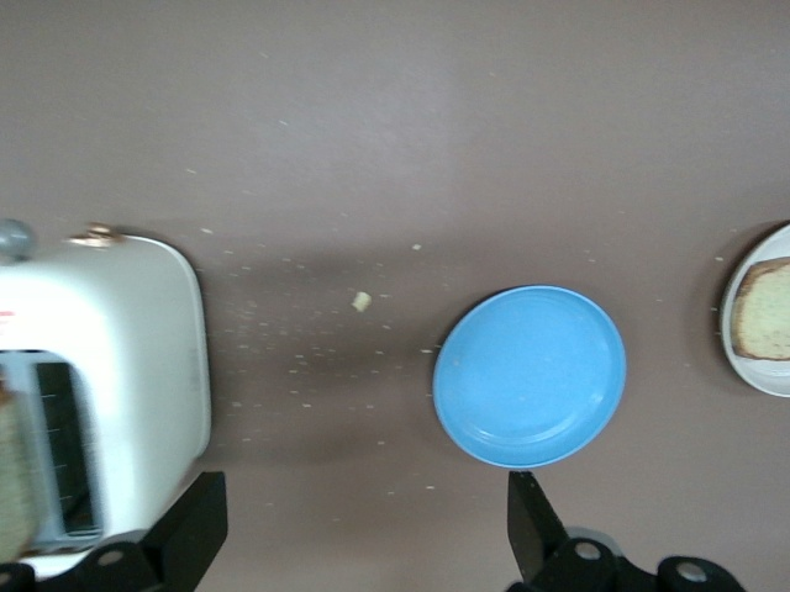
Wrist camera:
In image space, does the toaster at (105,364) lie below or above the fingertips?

In the image, the toaster at (105,364) is above the fingertips.

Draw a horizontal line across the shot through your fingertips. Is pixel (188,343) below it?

No.

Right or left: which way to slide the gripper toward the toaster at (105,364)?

To grasp the toaster at (105,364), the jaws have to slide left.

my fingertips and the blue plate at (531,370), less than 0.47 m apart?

Yes.

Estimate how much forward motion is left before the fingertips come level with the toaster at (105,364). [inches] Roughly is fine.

Along the gripper's pointing direction, the toaster at (105,364) lies ahead of the fingertips by 6 in.

